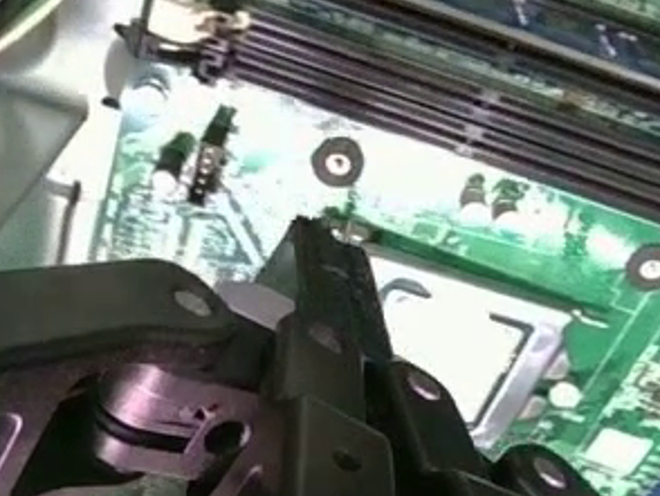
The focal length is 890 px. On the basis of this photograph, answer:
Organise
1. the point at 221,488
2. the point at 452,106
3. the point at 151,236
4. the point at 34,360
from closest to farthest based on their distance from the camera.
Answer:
the point at 34,360
the point at 221,488
the point at 452,106
the point at 151,236

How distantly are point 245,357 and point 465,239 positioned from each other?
3.89 inches

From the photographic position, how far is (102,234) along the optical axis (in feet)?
0.710

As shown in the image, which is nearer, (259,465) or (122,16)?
(259,465)

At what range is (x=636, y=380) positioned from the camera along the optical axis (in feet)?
0.735

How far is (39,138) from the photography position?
0.640ft

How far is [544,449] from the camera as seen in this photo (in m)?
0.128

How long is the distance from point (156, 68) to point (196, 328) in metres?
0.099

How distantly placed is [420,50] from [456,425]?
3.62 inches

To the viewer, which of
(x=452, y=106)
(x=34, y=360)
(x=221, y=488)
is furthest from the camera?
(x=452, y=106)

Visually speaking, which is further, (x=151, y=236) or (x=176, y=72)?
(x=151, y=236)

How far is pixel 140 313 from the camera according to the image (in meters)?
0.105

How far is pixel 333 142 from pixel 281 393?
0.339ft

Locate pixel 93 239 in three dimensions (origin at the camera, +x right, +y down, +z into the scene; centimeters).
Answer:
(-6.0, -0.2, 22.1)

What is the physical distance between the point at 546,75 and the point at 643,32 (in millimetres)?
19

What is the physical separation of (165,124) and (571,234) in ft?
0.311

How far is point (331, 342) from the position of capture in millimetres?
129

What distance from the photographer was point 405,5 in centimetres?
18.0

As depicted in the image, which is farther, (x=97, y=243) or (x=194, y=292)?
(x=97, y=243)

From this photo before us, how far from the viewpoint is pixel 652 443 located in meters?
0.233

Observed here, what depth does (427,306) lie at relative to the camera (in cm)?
21.2

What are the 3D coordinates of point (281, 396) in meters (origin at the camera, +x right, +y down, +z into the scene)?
(-0.006, 0.018, 0.104)

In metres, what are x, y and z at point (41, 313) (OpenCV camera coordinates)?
(-0.031, 0.007, 0.094)
